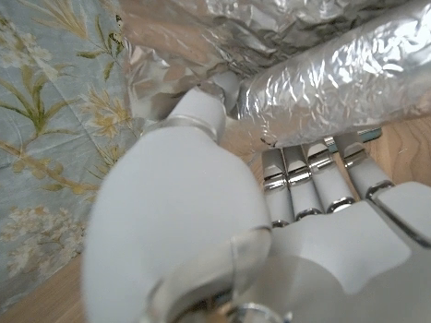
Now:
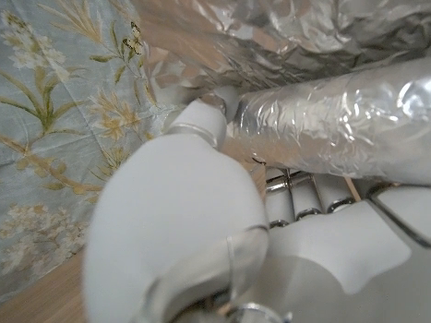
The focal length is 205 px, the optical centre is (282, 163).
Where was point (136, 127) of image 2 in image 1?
[130, 124]
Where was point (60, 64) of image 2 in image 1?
[47, 62]
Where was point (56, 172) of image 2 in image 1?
[54, 172]
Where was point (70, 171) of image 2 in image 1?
[68, 171]
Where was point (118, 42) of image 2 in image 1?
[105, 37]
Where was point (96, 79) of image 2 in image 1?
[85, 77]
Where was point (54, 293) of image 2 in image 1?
[65, 290]
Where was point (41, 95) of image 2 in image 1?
[31, 95]
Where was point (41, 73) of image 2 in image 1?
[28, 72]
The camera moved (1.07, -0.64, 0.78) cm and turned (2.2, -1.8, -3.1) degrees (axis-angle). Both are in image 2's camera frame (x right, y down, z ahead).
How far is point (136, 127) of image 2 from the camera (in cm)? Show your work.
Match in image 1: (130, 124)
Lens distortion: small
Corrected for the turn = (130, 124) rotated by (-2.2, 1.8, 3.1) degrees = (143, 125)
Shift in x = 143 - 136 = 7 px, too small to triangulate
Depth: about 49.7 cm
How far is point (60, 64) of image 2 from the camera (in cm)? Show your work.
Match in image 1: (47, 62)
Lens distortion: small, but non-square pixels can throw off triangulation
Depth: about 38.5 cm
